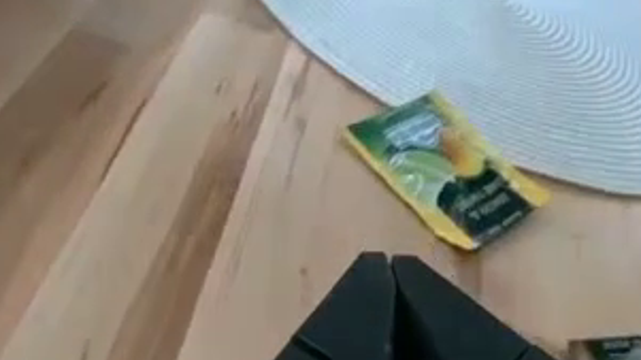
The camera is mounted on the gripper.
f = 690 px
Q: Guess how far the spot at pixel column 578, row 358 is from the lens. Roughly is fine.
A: 10 in.
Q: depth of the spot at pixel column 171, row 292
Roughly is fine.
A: About 8 in from the camera.
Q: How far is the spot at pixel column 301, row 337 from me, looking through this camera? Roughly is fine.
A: Roughly 3 in from the viewpoint.
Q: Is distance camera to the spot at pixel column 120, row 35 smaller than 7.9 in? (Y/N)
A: N.
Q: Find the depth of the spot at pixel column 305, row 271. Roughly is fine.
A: Estimated at 9 in.
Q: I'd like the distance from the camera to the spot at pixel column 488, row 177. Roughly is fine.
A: About 12 in from the camera.
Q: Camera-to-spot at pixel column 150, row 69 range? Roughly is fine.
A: I'd estimate 11 in.
